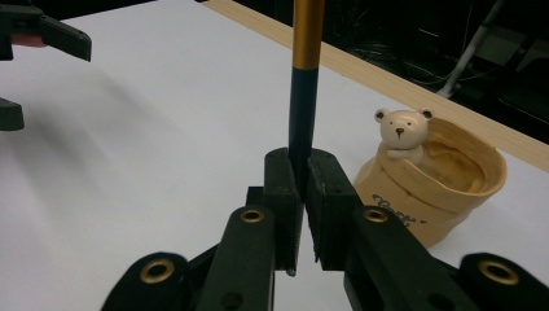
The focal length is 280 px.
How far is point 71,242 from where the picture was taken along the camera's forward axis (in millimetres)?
210

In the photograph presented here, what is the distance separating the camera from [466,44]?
4.724ft

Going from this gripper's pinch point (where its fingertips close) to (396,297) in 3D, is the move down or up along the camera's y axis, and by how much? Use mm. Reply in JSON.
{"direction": "down", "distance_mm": 19}

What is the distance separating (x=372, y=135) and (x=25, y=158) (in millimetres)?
346

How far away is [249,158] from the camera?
27.8 centimetres

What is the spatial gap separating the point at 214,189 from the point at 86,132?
156 millimetres

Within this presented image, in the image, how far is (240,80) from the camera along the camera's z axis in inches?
14.55

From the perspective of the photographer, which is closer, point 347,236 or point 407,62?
point 347,236

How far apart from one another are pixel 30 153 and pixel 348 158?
30.8cm

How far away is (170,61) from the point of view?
15.50 inches

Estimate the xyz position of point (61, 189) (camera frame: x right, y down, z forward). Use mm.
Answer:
(-183, 30, 241)

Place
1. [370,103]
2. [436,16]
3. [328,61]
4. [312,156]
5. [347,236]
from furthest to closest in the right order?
[436,16], [328,61], [370,103], [312,156], [347,236]

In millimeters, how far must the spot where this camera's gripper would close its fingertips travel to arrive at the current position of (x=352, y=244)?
44

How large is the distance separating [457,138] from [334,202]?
182 mm

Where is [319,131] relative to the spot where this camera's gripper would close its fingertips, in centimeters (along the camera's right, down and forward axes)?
(4.1, -3.2, 19.8)

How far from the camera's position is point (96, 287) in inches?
7.48

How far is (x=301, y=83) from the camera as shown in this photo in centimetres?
8.6

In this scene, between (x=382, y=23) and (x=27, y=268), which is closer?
(x=27, y=268)

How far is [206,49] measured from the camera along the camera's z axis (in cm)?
42.1

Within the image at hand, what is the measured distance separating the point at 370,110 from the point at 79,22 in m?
0.480

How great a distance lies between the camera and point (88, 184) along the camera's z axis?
0.807ft

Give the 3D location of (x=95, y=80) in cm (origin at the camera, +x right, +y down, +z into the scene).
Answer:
(-22.5, -9.3, 35.1)

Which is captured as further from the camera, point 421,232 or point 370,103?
point 370,103

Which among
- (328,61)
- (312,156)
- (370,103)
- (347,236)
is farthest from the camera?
(328,61)

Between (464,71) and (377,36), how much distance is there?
0.559 m

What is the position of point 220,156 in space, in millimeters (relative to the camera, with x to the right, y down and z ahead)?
(-53, 1, 278)

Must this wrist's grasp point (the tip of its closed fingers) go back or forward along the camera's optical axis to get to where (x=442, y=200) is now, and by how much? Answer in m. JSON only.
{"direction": "forward", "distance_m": 0.062}
